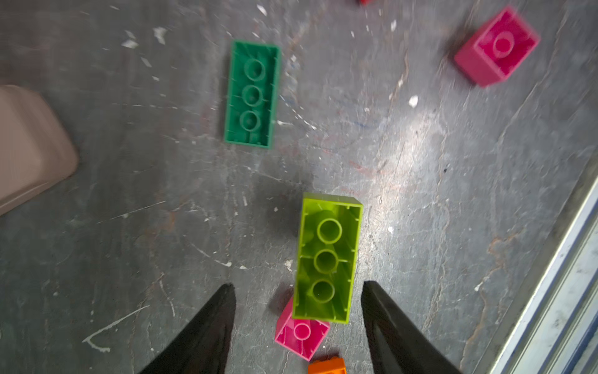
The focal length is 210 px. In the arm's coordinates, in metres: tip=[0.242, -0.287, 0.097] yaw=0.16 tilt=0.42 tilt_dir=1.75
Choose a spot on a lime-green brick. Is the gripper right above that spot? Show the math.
Lime-green brick: at (326, 259)
Going straight down, the gripper lands at: (298, 274)
Offset right in the picture ≈ 0.015 m
Offset up in the picture ≈ 0.008 m
Picture right, in the arm's axes = (cos(yaw), sin(yaw)) = (cos(0.16), sin(0.16)) = (0.987, 0.159)
Picture up, in the arm's axes = (-sin(yaw), cos(yaw)) = (-0.159, 0.987)
Move = offset right × picture right + offset up × picture up = 0.015 × (0.987, 0.159) + 0.008 × (-0.159, 0.987) = (0.014, 0.010) m
Goal = tip + move = (0.242, -0.287) + (0.014, 0.010) = (0.256, -0.277) m
Length of the move = √(0.014² + 0.010²) = 0.017 m
Lined up (within 0.02 m)? 0.017 < 0.02, so yes
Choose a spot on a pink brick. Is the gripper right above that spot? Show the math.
Pink brick: at (302, 331)
Going straight down, the gripper lands at: (298, 274)
Offset right in the picture ≈ 0.003 m
Offset up in the picture ≈ -0.062 m
Picture right, in the arm's axes = (cos(yaw), sin(yaw)) = (cos(0.16), sin(0.16)) = (0.987, 0.159)
Picture up, in the arm's axes = (-sin(yaw), cos(yaw)) = (-0.159, 0.987)
Move = offset right × picture right + offset up × picture up = 0.003 × (0.987, 0.159) + (-0.062) × (-0.159, 0.987) = (0.013, -0.061) m
Goal = tip + move = (0.242, -0.287) + (0.013, -0.061) = (0.255, -0.348) m
Length of the move = √(0.013² + (-0.061)²) = 0.062 m
Lined up (within 0.02 m)? 0.062 ≥ 0.02, so no
